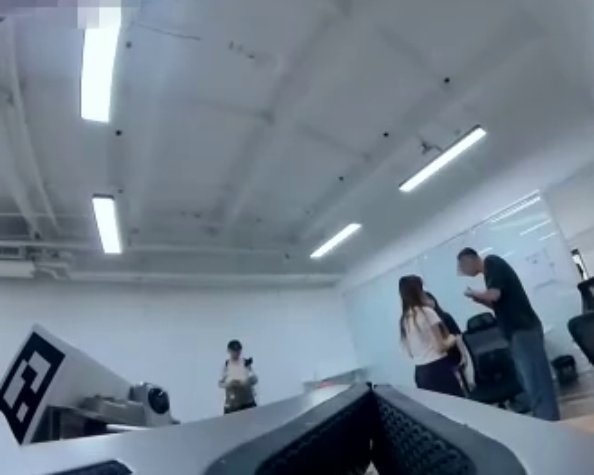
### Is it the case that the point at [501, 363] is closer to the camera than the point at [558, 118]? (yes/no)
yes

### So how far away from us is the point at [255, 159] in this picture? Answer in a sentence.
The point at [255, 159] lies at roughly 3.57 metres from the camera.

### Figure out whether the point at [174, 87] or the point at [396, 260] is nearer the camera. Answer in a sentence.
Measured from the camera, the closer of the point at [396, 260] and the point at [174, 87] is the point at [174, 87].

